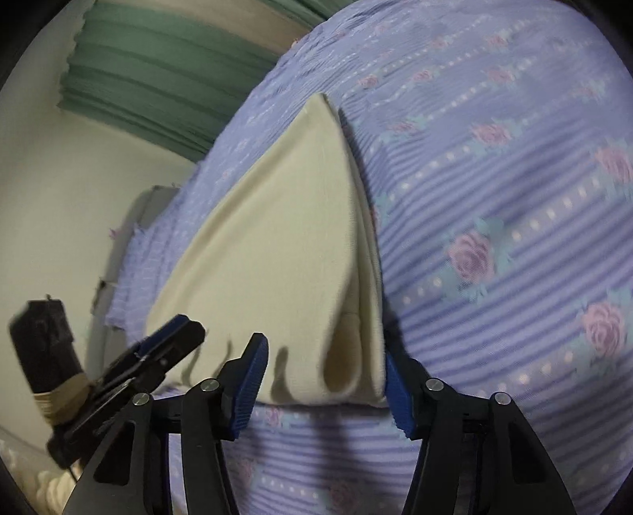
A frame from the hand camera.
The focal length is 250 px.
the spot at pixel [149, 248] distance from viewpoint (cm): 108.9
closest to lens, the spot at pixel [482, 332] or the spot at pixel [214, 282]: spot at pixel [482, 332]
measured depth of the spot at pixel [113, 297] (cm): 110.4
